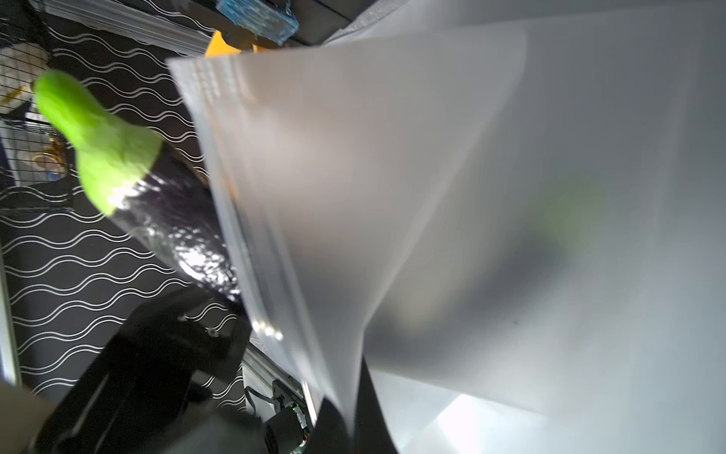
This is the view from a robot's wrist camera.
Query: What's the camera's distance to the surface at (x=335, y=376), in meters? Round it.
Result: 0.08 m
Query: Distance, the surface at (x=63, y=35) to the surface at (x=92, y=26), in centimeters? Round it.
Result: 5 cm
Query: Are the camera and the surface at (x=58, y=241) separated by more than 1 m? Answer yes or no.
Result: no
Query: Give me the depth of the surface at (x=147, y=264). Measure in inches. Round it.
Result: 22 in
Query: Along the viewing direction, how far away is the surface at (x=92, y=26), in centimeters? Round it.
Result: 51 cm
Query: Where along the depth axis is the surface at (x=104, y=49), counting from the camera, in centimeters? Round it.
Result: 52 cm
